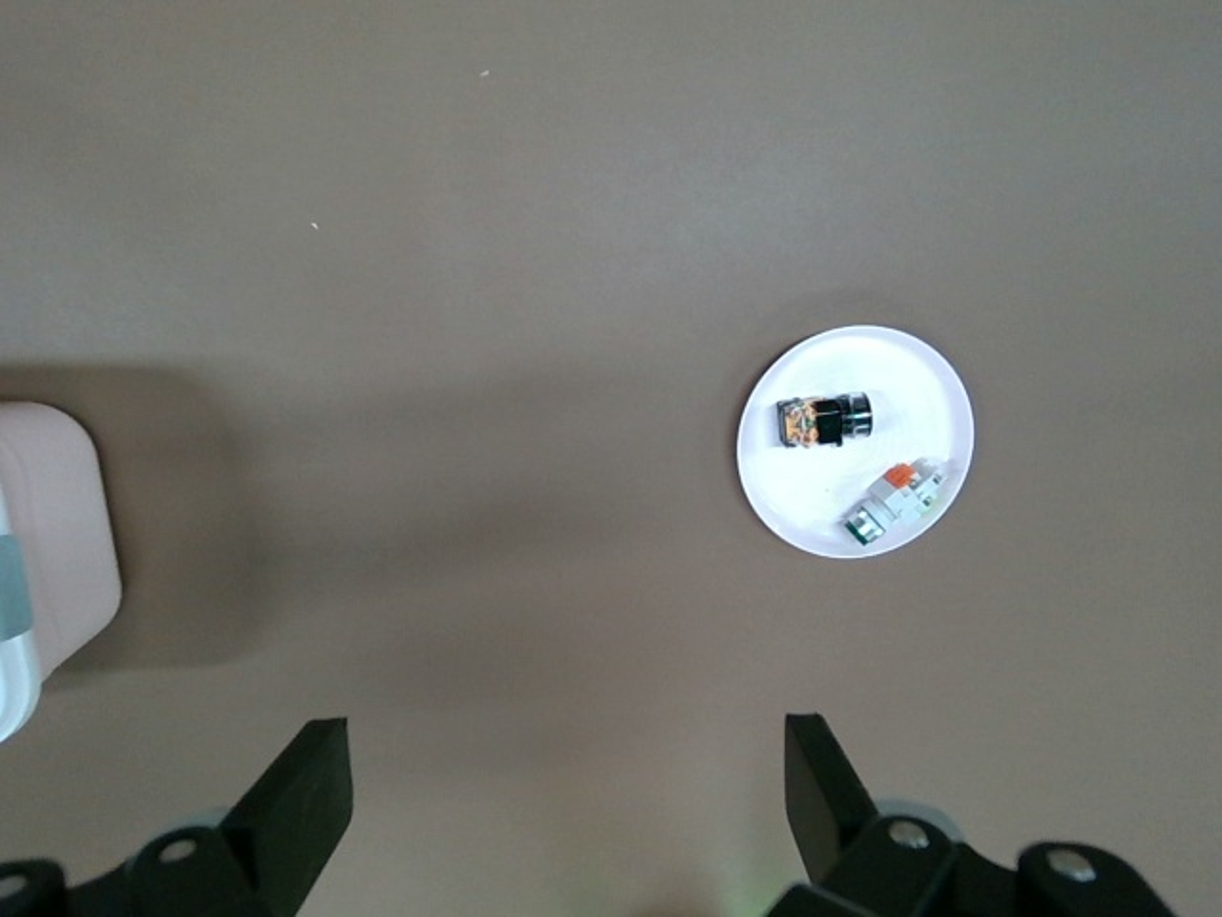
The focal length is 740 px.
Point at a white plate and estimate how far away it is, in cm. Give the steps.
Position in the image: (804, 491)
Edge pixels: (737, 442), (972, 442)
Size in the image = 972 - 737 = 235 px
Physical size ≈ 18.6 cm
Depth = focal length * physical size / size in the image = 740 * 18.6 / 235 = 58.6 cm
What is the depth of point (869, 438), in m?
0.58
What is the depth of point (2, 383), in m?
0.57
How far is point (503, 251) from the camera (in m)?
0.56
